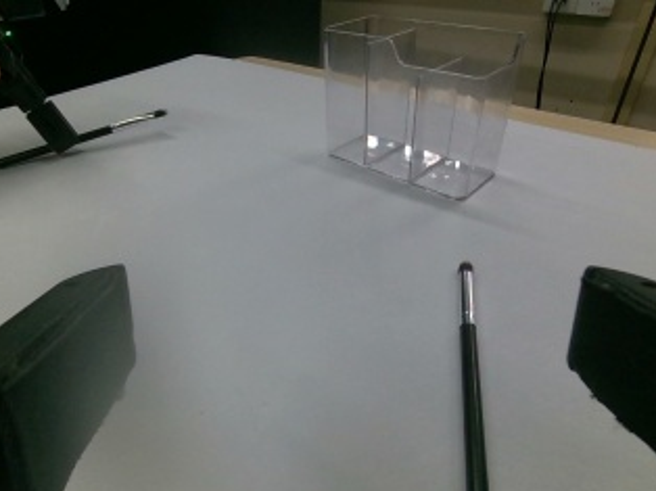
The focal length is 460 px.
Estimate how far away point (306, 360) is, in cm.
21.1
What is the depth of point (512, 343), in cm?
21.3
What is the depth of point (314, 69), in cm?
68.5
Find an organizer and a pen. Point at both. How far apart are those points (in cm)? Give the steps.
Organizer: pixel (418, 74), depth ≈ 29.1 cm
Pen: pixel (473, 423), depth ≈ 17.7 cm
Difference in the image plane ≈ 18.1 cm
Depth difference = 29.1 − 17.7 = 11.4 cm
Distance = √(difference in the image plane² + depth difference²) = √(18.1² + 11.4²) = 21.4 cm
